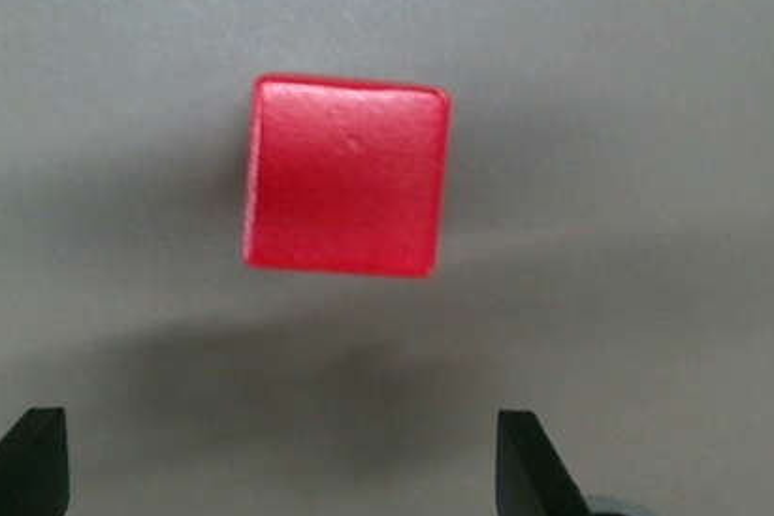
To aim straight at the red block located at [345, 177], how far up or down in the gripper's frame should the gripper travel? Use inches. up: 2.1
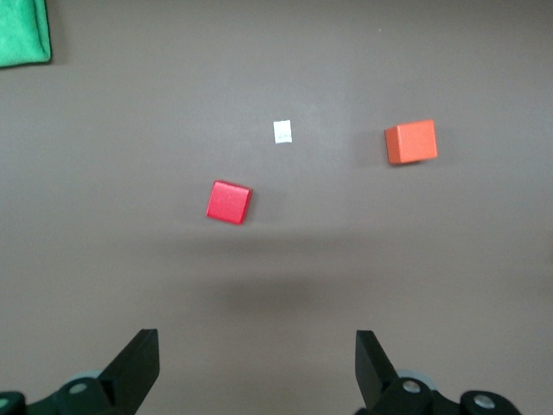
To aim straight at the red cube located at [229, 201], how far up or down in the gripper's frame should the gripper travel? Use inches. up: 2.0
